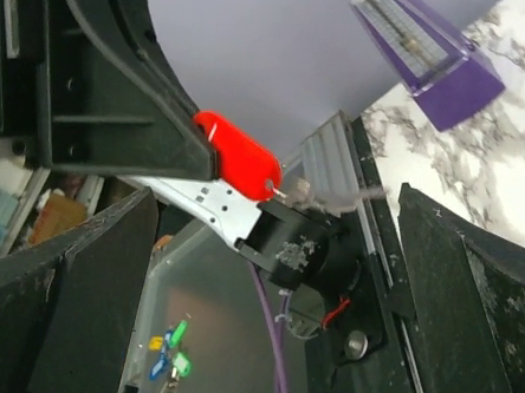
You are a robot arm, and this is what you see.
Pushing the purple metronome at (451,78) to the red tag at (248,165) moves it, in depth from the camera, closer
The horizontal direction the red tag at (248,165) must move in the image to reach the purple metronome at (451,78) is right.
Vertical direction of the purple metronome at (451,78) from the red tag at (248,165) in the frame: up
